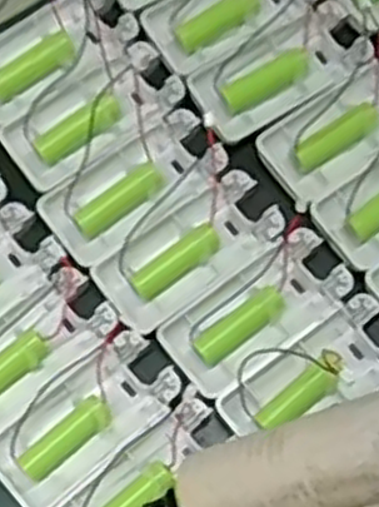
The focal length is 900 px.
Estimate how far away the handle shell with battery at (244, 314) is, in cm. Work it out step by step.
Endpoints: (187, 378), (343, 265)
Actual size ≈ 9.4 cm
Size in pixels = √((343 − 187)² + (378 − 265)²) = 193 px
Depth = focal length × actual size ÷ size in pixels = 900 × 9.4 ÷ 193 = 43.8 cm
